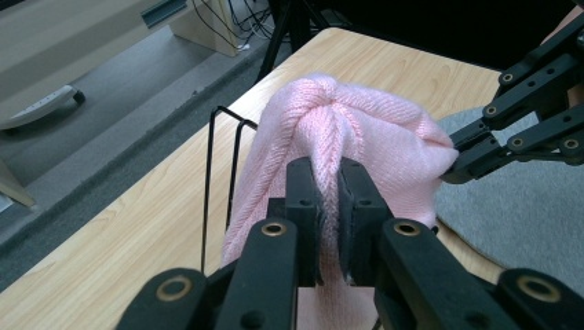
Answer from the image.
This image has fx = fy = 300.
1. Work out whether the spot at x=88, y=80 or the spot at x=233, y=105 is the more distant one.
The spot at x=88, y=80.
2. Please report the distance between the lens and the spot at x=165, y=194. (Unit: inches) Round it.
Approximately 15 in.
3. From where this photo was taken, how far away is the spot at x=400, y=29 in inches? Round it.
Approximately 52 in.
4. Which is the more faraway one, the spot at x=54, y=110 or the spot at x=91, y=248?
The spot at x=54, y=110.
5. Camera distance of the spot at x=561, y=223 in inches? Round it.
Approximately 12 in.
